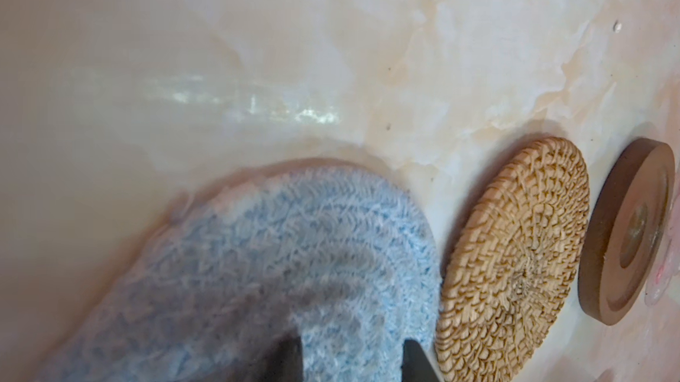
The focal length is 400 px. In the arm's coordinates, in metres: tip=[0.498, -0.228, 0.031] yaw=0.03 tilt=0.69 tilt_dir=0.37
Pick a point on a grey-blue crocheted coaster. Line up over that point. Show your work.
Grey-blue crocheted coaster: at (308, 252)
Where the gripper would land: (320, 323)
Error right in the image ≈ -0.001 m
Error up in the image ≈ 0.020 m
Image right, in the arm's axes = (cos(yaw), sin(yaw)) = (cos(0.03), sin(0.03)) = (1.000, 0.030)
Image up, in the arm's axes = (-sin(yaw), cos(yaw)) = (-0.030, 1.000)
Move = error right × image right + error up × image up = -0.001 × (1.000, 0.030) + 0.020 × (-0.030, 1.000) = (-0.002, 0.020) m
New position = tip + move = (0.498, -0.228) + (-0.002, 0.020) = (0.496, -0.208) m
Distance to move = √((-0.002)² + 0.020²) = 0.02010 m
Lined up before moving (within 0.02 m)? 0.02010 ≥ 0.02, so no
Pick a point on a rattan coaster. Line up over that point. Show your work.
Rattan coaster: at (514, 263)
Where the gripper would land: (320, 323)
Error right in the image ≈ 0.093 m
Error up in the image ≈ -0.017 m (measured in the arm's xy plane; from this camera angle, the point appears above the landing spot)
Image right, in the arm's axes = (cos(yaw), sin(yaw)) = (cos(0.03), sin(0.03)) = (1.000, 0.030)
Image up, in the arm's axes = (-sin(yaw), cos(yaw)) = (-0.030, 1.000)
Move = error right × image right + error up × image up = 0.093 × (1.000, 0.030) + (-0.017) × (-0.030, 1.000) = (0.094, -0.014) m
New position = tip + move = (0.498, -0.228) + (0.094, -0.014) = (0.592, -0.242) m
Distance to move = √(0.094² + (-0.014)²) = 0.095 m
Lined up before moving (within 0.02 m)? 0.095 ≥ 0.02, so no
